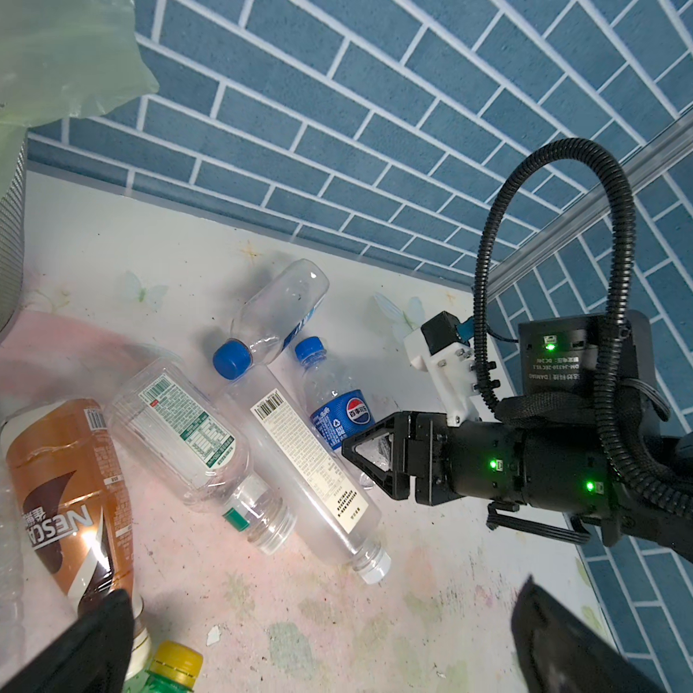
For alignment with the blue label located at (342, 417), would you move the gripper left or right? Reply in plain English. With the gripper as reference, the blue label located at (342, 417) sits to the right.
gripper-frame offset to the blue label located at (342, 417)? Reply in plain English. Using the gripper's own axes, the move from the fingertips to the blue label located at (342, 417) is 0.9 inches to the right, 4.5 inches down and 10.2 inches forward.
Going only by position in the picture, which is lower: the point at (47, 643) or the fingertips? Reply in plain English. In the picture, the point at (47, 643) appears lower than the fingertips.
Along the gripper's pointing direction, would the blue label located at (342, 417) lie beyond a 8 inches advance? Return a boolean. True
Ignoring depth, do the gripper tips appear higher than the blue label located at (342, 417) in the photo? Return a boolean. False.
